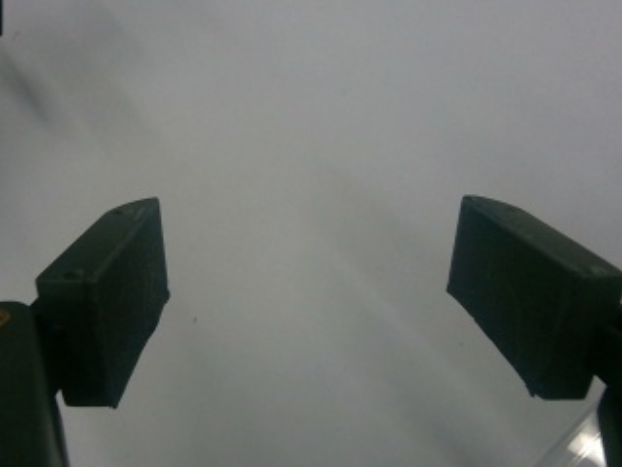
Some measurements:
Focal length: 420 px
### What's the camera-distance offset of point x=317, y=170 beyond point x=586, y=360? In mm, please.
Approximately 132 millimeters.

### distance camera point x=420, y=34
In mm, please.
Around 232 millimeters.

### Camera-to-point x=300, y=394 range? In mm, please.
Close to 167 millimeters.

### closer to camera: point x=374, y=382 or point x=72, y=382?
The nearer one is point x=72, y=382.

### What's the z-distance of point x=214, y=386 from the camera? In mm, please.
Point x=214, y=386 sits about 174 millimeters away.

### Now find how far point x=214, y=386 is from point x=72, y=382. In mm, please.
~111 millimeters

